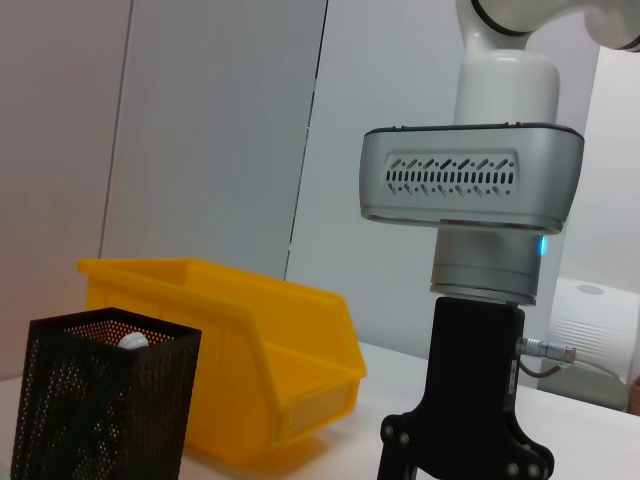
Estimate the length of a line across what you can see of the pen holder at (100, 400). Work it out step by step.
Actual span ~ 9.7 cm
Opposite edges: (21, 388), (188, 410)
Span in pixels = sqrt((188 - 21)**2 + (410 - 388)**2) = 168 px
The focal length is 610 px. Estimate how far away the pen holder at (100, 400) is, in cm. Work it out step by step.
Depth = focal length * actual span / span in pixels = 610 * 9.7 / 168 = 35.2 cm
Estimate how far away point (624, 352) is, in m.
2.582
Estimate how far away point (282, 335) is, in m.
0.565
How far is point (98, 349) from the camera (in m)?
0.329
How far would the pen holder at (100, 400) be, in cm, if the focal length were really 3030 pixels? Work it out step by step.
Depth = focal length * actual span / span in pixels = 3030 * 9.7 / 168 = 174.9 cm
